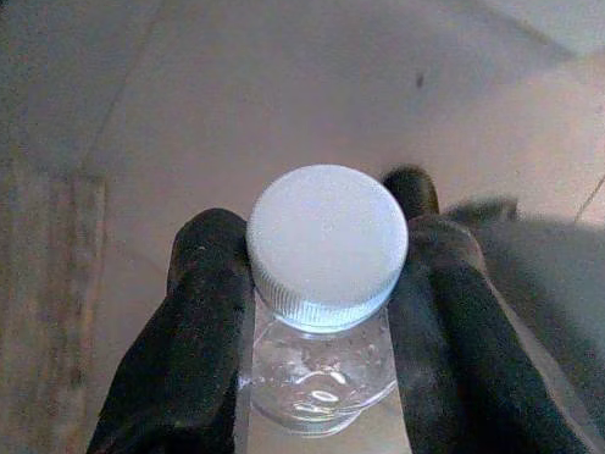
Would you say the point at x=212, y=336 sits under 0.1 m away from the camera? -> yes
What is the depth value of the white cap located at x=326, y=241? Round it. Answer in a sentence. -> I'd estimate 0.09 m.
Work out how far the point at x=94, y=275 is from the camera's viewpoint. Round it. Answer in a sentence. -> It's 0.70 m away.
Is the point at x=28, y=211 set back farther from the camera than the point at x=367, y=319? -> yes
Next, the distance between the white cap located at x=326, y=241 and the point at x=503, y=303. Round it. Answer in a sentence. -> It's about 0.03 m.
